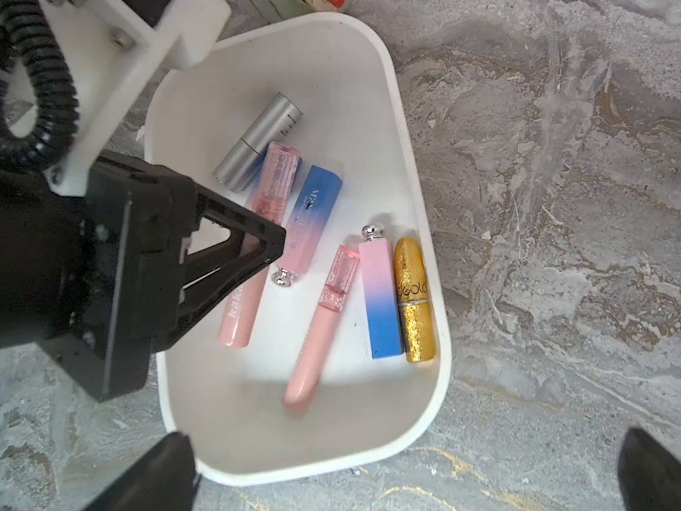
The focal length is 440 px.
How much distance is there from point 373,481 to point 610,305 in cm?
18.5

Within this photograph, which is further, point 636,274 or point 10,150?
point 636,274

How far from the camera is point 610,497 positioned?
0.253 meters

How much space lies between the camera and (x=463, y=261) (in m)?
0.294

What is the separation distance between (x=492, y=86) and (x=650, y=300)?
0.566 ft

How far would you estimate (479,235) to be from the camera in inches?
11.48

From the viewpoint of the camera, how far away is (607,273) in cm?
26.3

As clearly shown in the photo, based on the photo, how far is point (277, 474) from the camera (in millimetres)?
250

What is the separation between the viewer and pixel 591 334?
0.865 feet

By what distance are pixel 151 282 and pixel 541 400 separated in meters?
0.231

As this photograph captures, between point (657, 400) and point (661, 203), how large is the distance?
11.5 centimetres

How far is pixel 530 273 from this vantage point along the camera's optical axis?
0.279m

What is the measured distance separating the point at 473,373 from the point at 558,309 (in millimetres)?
68

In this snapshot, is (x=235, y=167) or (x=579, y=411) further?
(x=235, y=167)

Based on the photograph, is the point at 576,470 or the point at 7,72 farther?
the point at 576,470

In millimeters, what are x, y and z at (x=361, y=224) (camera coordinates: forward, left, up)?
(316, -17, 22)

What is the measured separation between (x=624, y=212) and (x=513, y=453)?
0.161 m

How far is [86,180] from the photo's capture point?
0.165 m

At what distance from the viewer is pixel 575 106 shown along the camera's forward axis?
27.9 cm

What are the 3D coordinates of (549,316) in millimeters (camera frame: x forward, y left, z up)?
(272, -137, -37)

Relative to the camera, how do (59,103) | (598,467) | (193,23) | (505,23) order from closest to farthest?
1. (59,103)
2. (193,23)
3. (598,467)
4. (505,23)

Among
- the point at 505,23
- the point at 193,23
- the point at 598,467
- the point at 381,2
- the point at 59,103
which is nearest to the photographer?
the point at 59,103

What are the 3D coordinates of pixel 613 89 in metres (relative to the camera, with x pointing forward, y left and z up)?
(0.272, -0.192, 0.108)
